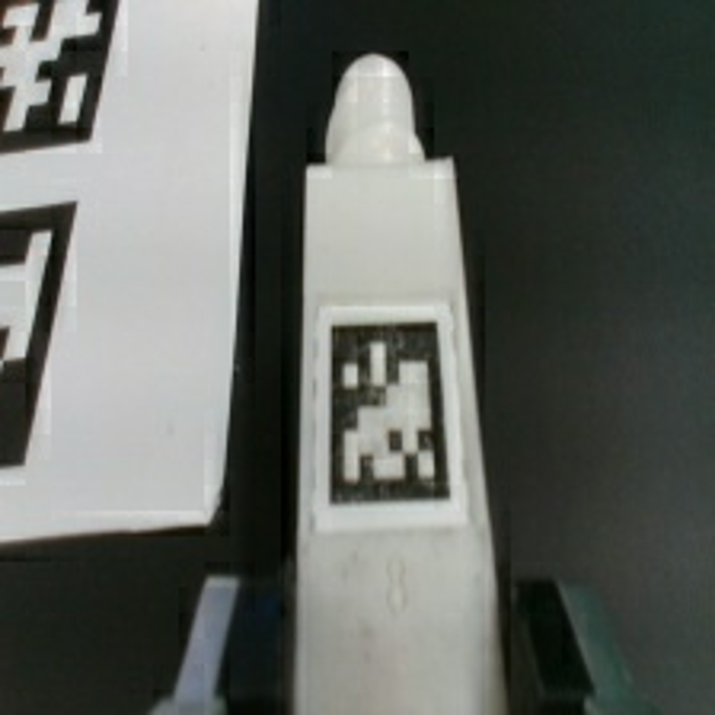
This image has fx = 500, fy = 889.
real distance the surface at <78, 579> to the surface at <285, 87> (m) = 0.097
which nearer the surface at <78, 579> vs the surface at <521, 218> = surface at <78, 579>
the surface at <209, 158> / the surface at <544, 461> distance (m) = 0.106
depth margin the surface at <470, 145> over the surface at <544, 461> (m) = 0.033
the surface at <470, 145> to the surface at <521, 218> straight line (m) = 0.020
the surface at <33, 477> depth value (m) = 0.121
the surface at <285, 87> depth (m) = 0.159
